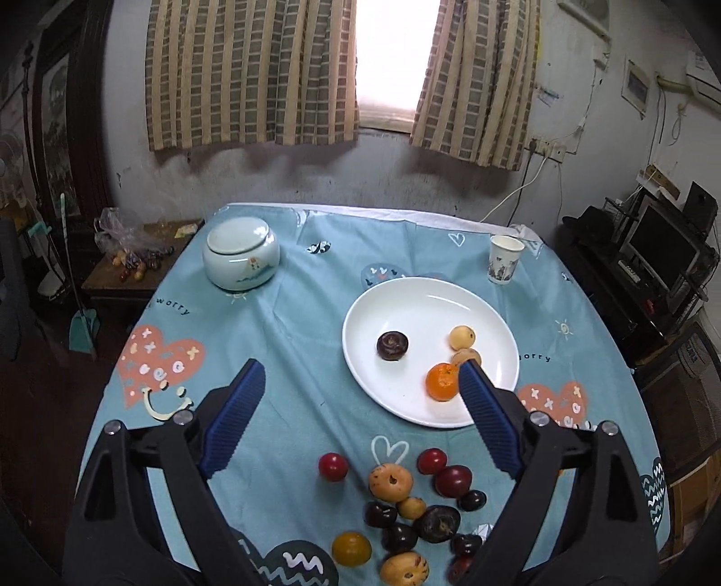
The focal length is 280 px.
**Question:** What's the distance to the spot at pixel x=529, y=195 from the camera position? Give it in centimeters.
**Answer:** 107.3 cm

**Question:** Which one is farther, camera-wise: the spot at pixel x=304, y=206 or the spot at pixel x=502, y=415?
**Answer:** the spot at pixel x=304, y=206

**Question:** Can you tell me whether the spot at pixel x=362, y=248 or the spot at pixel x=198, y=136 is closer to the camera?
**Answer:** the spot at pixel x=362, y=248

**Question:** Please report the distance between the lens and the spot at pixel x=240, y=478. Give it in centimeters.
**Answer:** 22.3 cm

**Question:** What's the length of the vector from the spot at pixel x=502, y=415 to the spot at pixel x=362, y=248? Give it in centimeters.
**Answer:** 49.5 cm

